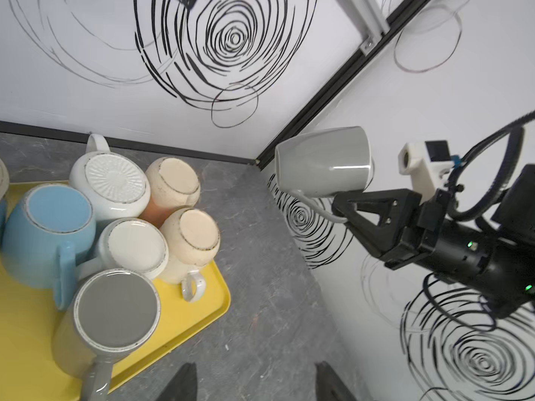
[request] To tow the light blue mug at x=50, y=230 toward the nearer side edge of the picture, do you pull it left? Format: JSON
[reply] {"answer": "yes"}
[request] If this photo were printed and then turned round through a full circle, which side would the light blue mug be on, left or right? Format: JSON
[reply] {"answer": "left"}
